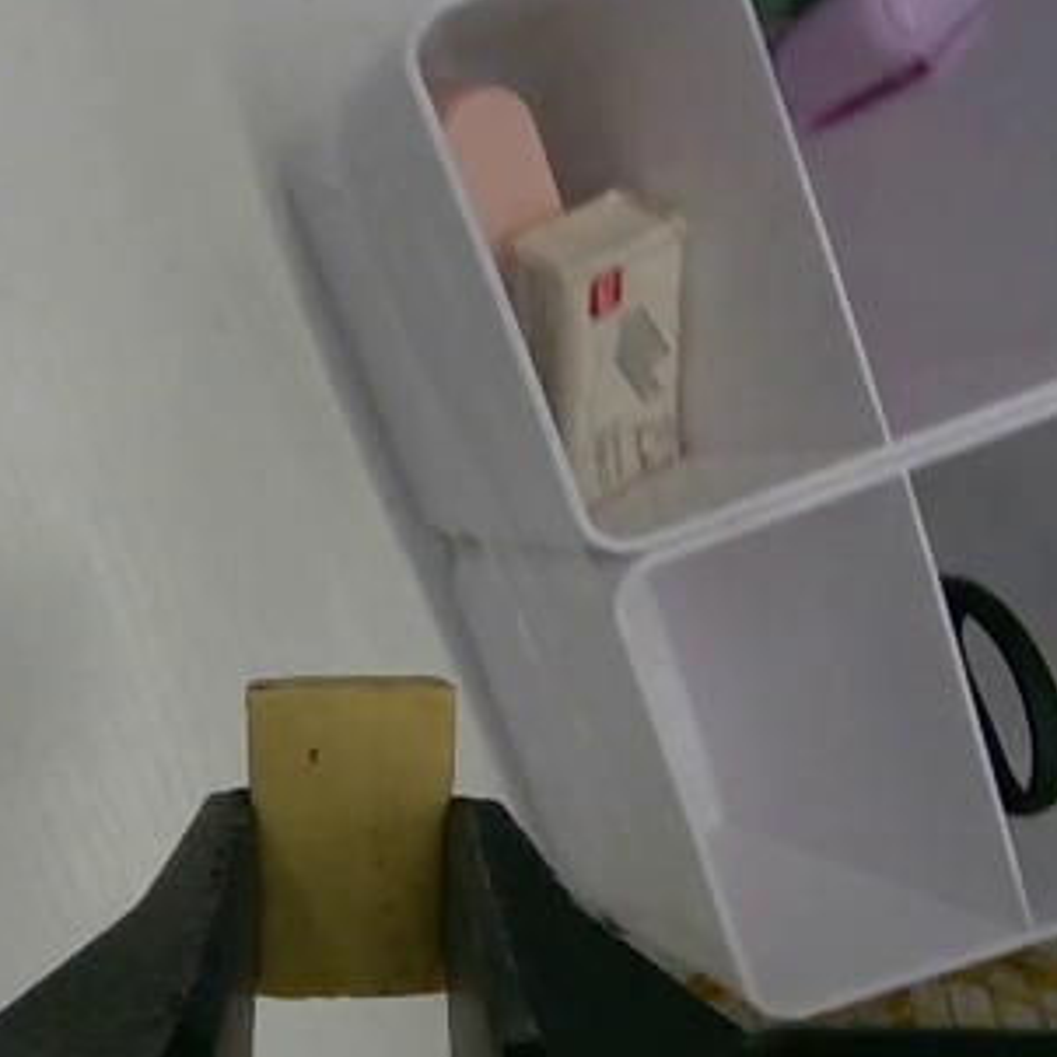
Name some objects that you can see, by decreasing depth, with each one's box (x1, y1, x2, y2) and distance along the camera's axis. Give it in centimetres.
- pink eraser: [430, 84, 564, 262], 24.1 cm
- small white box: [508, 192, 686, 504], 24.0 cm

